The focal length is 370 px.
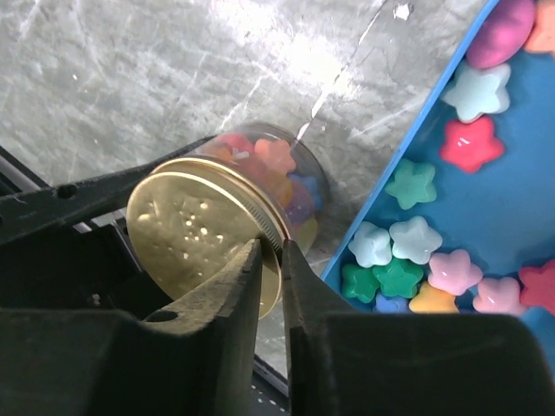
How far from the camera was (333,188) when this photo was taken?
0.199 meters

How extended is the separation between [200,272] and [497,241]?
138 millimetres

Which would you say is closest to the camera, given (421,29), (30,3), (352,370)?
(352,370)

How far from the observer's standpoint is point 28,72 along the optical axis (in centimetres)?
26.3

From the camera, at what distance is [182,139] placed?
22.9 cm

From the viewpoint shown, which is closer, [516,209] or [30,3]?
[516,209]

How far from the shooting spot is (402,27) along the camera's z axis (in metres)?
0.149

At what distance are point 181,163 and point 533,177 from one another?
0.474ft

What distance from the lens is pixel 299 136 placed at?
19.3 centimetres

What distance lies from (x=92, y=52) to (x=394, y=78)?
18.3 cm

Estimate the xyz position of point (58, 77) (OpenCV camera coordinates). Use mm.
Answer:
(-149, -89, 252)

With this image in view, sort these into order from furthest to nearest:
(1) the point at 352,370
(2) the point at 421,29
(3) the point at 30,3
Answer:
(3) the point at 30,3
(2) the point at 421,29
(1) the point at 352,370

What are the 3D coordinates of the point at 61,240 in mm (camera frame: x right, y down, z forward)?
(-116, 17, 200)

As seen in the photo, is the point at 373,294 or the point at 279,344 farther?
the point at 279,344

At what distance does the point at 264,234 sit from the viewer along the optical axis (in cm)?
14.5

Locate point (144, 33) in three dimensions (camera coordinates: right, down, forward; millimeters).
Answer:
(-74, -97, 205)

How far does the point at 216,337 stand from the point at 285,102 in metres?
0.139

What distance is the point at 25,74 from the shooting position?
0.871 feet

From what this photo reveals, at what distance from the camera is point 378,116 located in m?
0.170

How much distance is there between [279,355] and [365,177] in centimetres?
17.1

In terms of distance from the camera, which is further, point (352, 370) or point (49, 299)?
point (49, 299)

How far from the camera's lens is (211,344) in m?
0.069

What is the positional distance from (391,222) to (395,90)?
63 millimetres
